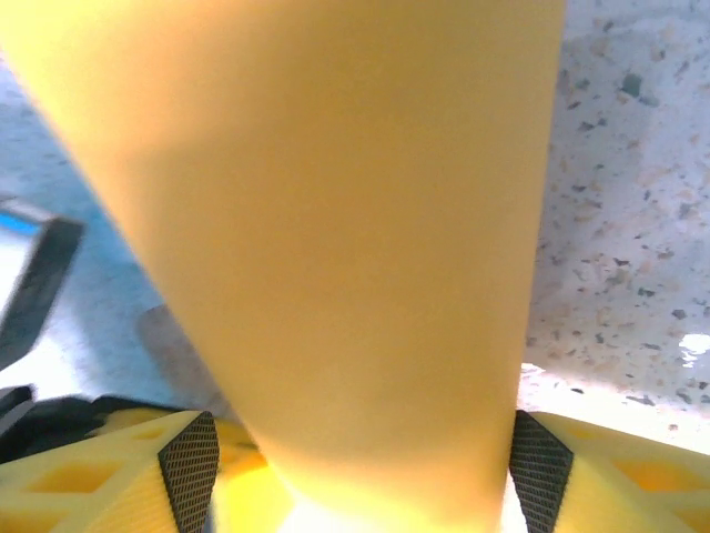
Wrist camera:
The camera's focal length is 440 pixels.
- Q: distance between pixel <172, 366> and pixel <507, 303>?
(A) 13 centimetres (B) 20 centimetres
- A
- Pixel <172, 366> or pixel <244, 315>, which one's closer?
(A) pixel <244, 315> (B) pixel <172, 366>
- A
- Is the camera closer to pixel <600, 362> than to pixel <38, 47>?
(A) Yes (B) No
- B
- Which has the larger depth value, pixel <601, 148> or pixel <417, 102>?
(A) pixel <417, 102> (B) pixel <601, 148>
- B
- What's the distance between pixel <600, 362> and pixel <417, 102>?
(A) 8 centimetres (B) 25 centimetres (C) 14 centimetres
- A
- How far apart are pixel <601, 148> and pixel <244, 315> in real space, point to point?
(A) 8 centimetres (B) 4 centimetres (C) 1 centimetre (D) 2 centimetres
- A
